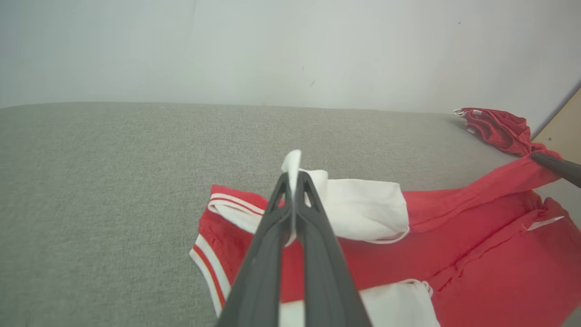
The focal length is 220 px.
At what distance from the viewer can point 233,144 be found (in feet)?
0.93

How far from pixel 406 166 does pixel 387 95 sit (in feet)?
1.42

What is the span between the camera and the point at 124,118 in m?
0.30

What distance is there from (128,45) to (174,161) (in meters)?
0.35

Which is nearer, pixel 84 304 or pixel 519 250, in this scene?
pixel 84 304

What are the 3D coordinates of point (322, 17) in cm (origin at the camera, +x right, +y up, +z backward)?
(7.0, 34.4, -48.2)

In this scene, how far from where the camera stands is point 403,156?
33.2 centimetres

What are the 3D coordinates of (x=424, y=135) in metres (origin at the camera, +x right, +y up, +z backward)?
(0.250, 0.071, -0.412)

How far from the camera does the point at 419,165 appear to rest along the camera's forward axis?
32.0cm

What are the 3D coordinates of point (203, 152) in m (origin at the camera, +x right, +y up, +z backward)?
(-0.103, 0.024, -0.261)

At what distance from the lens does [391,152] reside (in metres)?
0.33

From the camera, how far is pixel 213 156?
0.26 meters

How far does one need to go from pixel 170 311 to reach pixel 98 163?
0.582ft

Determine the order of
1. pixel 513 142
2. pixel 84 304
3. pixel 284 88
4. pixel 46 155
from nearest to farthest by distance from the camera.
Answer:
pixel 84 304, pixel 46 155, pixel 513 142, pixel 284 88

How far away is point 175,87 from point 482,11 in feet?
2.70

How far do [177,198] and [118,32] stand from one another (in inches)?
16.28

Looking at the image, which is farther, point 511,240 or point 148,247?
point 511,240

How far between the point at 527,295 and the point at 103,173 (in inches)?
16.63

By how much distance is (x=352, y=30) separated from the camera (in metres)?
0.52

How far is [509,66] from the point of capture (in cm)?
71.2

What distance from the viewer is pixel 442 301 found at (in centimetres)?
17.7

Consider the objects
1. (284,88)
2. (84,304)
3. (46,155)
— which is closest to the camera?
(84,304)
